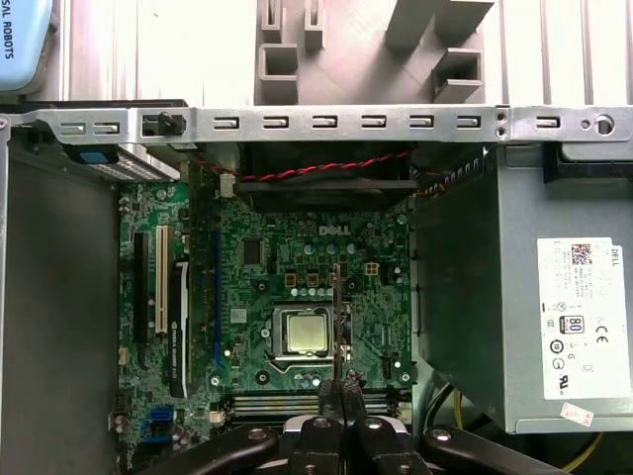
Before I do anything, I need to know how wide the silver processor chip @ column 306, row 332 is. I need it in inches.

1.3 inches

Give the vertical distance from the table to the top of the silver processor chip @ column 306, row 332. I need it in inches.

0.6 inches

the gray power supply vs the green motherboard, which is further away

The green motherboard

